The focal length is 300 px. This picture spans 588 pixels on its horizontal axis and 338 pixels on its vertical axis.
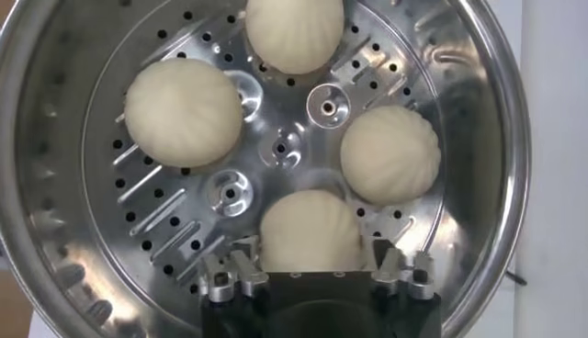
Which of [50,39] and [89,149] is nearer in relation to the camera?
[50,39]

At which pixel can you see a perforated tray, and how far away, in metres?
(285,147), 0.223 metres

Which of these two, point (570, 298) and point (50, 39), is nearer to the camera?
point (50, 39)

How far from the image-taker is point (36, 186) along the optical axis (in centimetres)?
16.7

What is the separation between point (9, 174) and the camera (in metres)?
0.149

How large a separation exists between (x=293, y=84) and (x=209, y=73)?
6.3 cm

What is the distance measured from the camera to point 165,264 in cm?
21.9

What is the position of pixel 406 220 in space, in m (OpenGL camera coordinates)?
(0.091, -0.038, -0.251)

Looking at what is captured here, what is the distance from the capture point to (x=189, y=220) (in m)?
0.211

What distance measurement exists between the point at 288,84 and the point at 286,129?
0.034 meters

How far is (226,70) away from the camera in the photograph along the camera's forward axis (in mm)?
222

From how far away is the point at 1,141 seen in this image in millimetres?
149

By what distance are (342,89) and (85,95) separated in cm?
17.7

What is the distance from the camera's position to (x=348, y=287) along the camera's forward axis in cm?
15.1

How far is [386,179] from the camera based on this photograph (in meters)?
0.203

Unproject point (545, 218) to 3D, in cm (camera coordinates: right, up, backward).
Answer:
(32.5, -5.7, -39.1)

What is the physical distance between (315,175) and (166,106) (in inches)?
4.31

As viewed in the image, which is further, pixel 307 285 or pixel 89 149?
pixel 89 149
